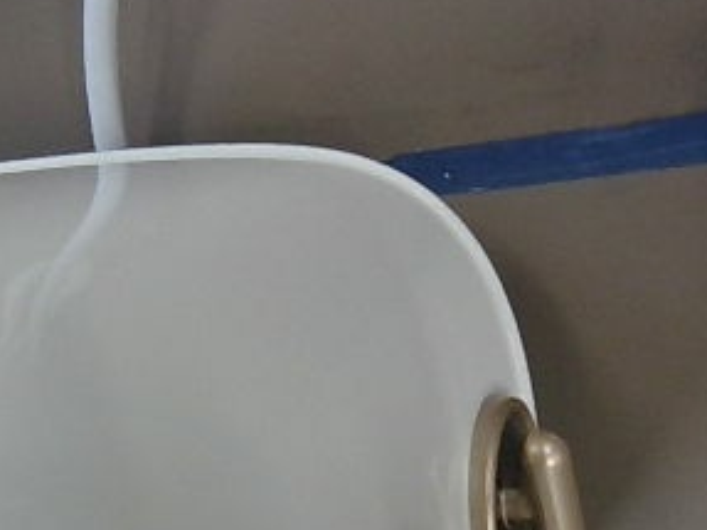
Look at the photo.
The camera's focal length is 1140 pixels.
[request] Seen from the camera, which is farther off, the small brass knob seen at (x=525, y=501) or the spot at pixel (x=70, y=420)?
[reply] The small brass knob seen at (x=525, y=501), it's more distant.
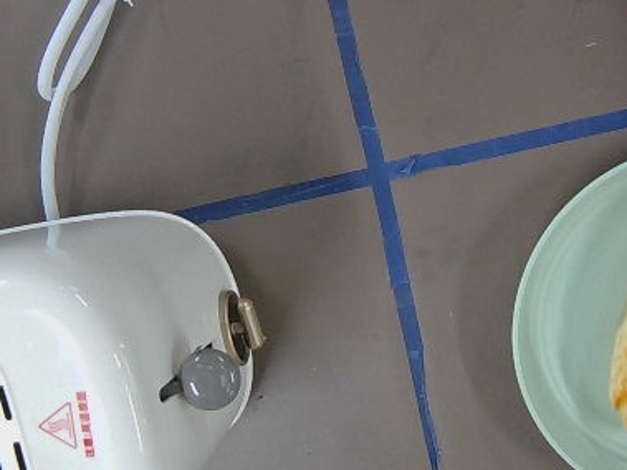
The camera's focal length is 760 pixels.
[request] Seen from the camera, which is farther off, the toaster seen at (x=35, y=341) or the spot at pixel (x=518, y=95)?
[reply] The spot at pixel (x=518, y=95), it's more distant.
